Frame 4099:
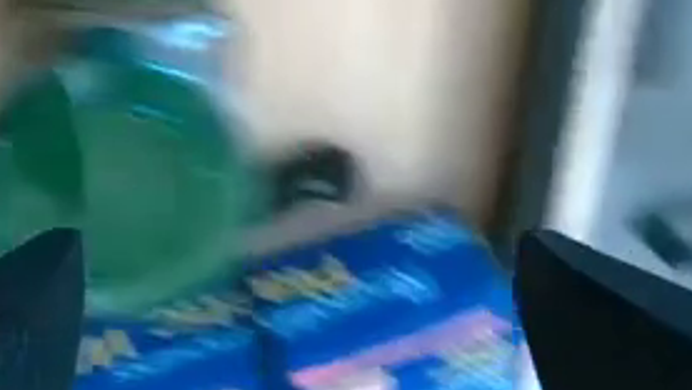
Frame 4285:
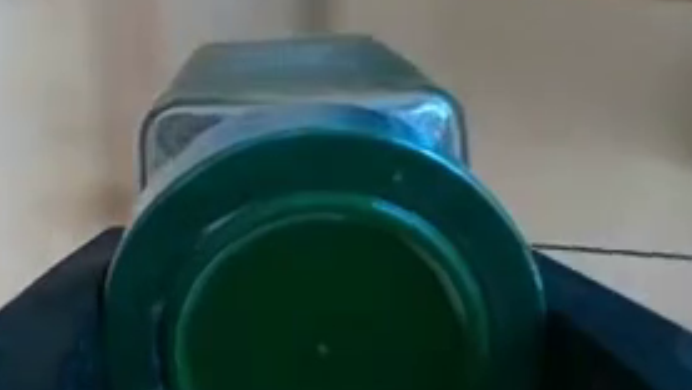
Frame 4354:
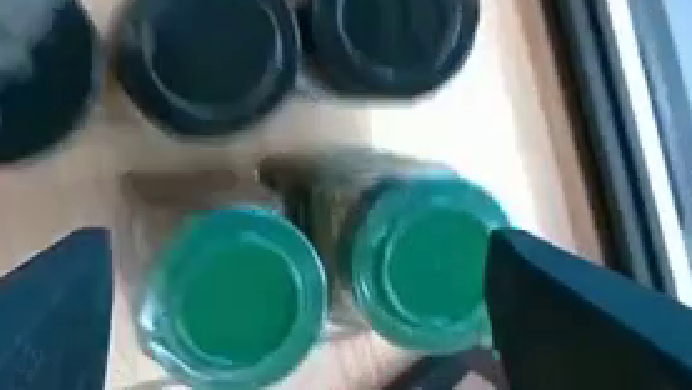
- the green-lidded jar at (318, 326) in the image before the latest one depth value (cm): 8
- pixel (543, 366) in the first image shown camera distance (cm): 10
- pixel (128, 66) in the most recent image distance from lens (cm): 18
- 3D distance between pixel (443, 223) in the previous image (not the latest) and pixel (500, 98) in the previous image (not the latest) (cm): 23
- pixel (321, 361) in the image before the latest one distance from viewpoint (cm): 8
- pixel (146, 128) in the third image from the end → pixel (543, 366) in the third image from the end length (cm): 6
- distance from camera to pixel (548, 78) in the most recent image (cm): 38
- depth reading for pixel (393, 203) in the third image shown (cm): 20
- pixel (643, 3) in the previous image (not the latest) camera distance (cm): 30
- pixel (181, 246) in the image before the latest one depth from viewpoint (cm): 8
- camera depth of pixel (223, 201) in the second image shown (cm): 8
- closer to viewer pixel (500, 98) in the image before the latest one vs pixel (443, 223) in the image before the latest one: pixel (443, 223) in the image before the latest one
